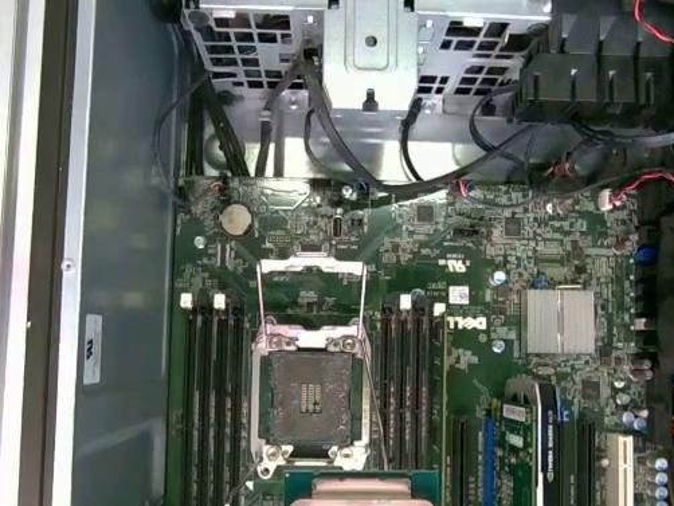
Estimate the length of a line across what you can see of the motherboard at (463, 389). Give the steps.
Actual size ≈ 30.6 cm
Endpoints: (171, 380), (643, 396)
Size in pixels = sqrt((643 - 171)^2 + (396 - 380)^2) = 472 px
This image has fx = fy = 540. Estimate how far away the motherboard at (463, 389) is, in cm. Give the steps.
Distance = focal length * actual size / size in pixels = 540 * 30.6 / 472 = 35.0 cm
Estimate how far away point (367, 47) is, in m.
0.270
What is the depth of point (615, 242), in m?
0.351
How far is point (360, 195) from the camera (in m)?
0.348
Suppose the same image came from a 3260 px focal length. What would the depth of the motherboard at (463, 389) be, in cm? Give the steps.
Distance = focal length * actual size / size in pixels = 3260 * 30.6 / 472 = 211.3 cm
